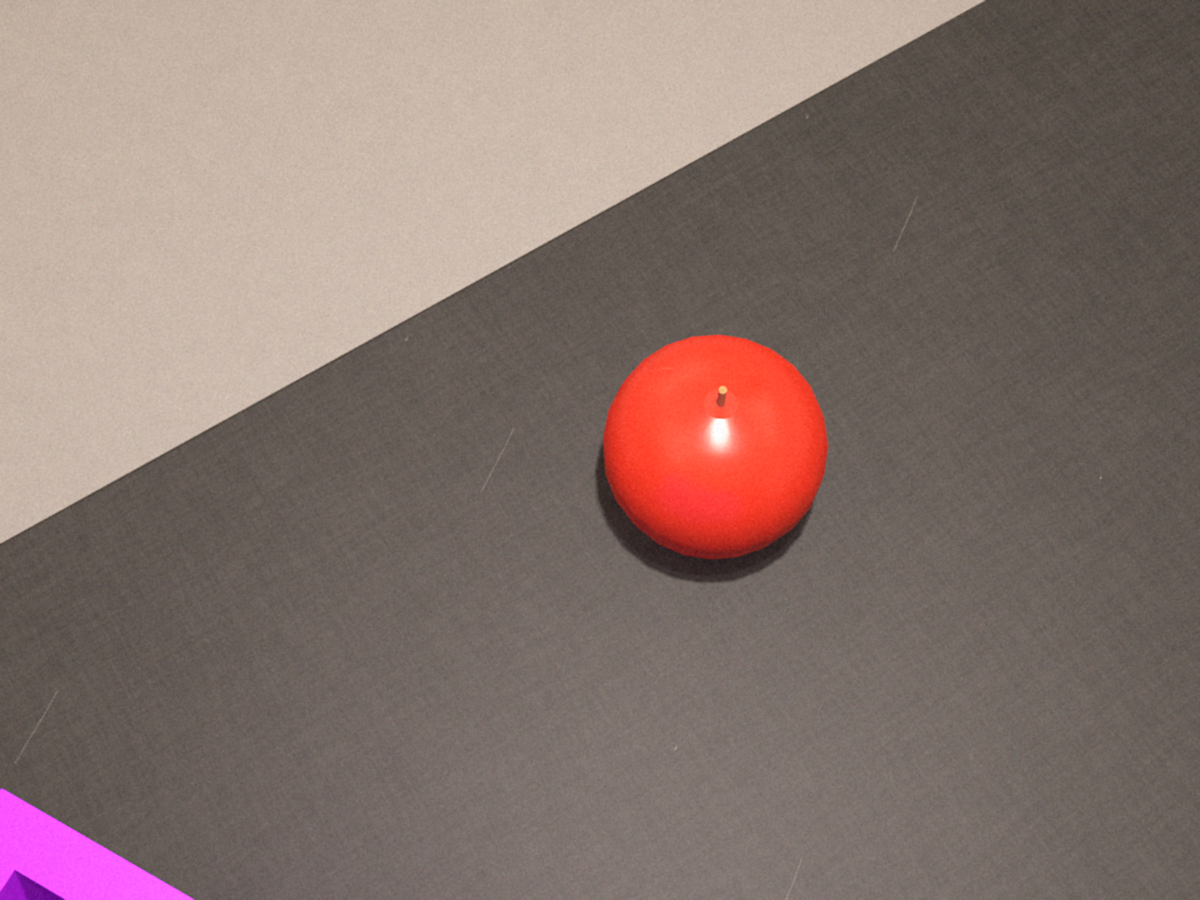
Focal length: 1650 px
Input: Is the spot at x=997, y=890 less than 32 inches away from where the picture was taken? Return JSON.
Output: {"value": true}
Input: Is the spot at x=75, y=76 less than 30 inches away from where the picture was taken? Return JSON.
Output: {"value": false}
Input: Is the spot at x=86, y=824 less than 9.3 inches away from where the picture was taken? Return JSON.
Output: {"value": false}
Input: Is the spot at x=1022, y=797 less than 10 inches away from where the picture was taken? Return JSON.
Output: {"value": false}
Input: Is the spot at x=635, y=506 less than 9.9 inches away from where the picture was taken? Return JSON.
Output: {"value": false}
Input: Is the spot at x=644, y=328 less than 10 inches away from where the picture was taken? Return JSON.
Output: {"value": false}
